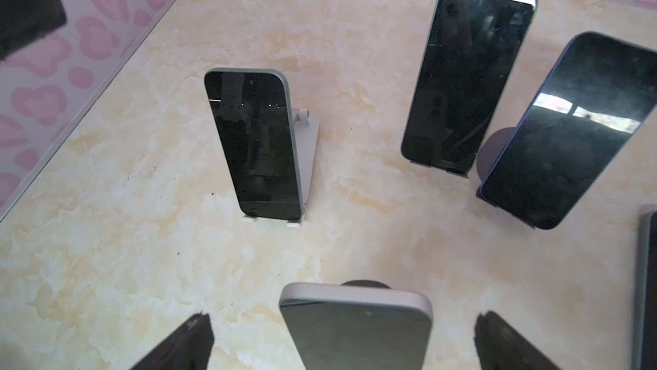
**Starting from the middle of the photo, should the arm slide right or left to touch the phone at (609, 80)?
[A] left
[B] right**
B

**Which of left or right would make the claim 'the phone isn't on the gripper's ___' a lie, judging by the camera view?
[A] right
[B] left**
A

